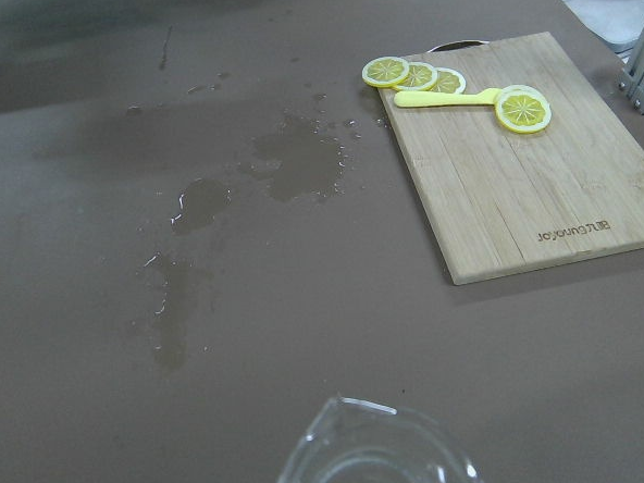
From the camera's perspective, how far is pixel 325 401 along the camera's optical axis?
40.5 cm

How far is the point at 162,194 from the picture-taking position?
0.551m

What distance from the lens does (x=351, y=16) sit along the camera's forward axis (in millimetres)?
732

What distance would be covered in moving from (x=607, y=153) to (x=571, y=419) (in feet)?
0.934

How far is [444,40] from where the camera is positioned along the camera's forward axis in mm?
682

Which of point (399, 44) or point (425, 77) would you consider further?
point (399, 44)

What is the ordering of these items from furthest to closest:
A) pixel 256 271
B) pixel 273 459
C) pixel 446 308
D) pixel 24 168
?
pixel 24 168 → pixel 256 271 → pixel 446 308 → pixel 273 459

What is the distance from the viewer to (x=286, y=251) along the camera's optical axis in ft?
1.622

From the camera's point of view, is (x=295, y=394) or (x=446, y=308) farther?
(x=446, y=308)

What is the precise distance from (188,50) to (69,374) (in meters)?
0.472

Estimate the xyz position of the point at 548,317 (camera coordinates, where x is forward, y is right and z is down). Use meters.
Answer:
(0.435, 0.197, 0.066)

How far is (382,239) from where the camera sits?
495 mm

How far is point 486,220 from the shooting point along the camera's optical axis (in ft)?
1.571

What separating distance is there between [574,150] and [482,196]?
120mm

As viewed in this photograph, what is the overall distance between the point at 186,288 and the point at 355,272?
0.160 m

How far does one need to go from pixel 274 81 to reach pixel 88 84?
25.2cm

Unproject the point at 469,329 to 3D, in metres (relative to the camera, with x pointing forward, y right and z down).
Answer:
(0.433, 0.127, 0.076)

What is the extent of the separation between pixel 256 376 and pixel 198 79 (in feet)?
1.391

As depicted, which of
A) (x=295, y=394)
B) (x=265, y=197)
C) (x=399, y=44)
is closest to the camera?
(x=295, y=394)

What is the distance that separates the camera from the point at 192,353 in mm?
439

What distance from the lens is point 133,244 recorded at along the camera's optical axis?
0.513 meters

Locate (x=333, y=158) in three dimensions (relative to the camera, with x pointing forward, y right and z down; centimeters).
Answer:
(56.5, 1.3, -9.4)

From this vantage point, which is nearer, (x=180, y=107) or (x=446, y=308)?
(x=446, y=308)
